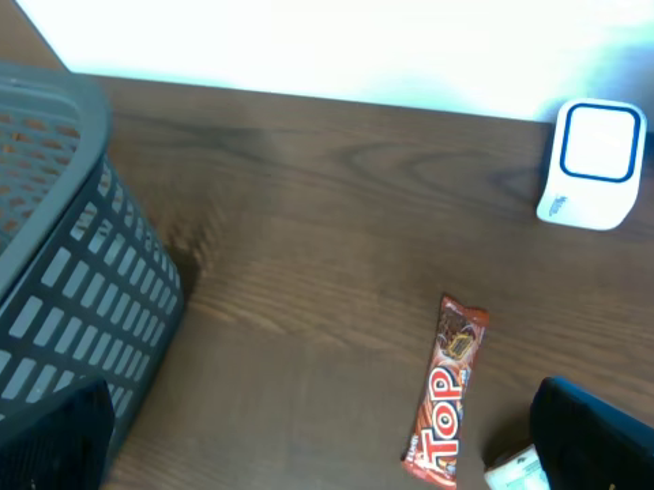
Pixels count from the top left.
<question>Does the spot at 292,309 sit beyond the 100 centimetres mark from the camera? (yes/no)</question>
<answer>No</answer>
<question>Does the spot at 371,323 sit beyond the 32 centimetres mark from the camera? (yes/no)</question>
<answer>Yes</answer>
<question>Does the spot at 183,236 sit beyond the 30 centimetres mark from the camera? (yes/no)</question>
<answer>Yes</answer>
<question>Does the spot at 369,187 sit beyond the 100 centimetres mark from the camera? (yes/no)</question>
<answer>No</answer>
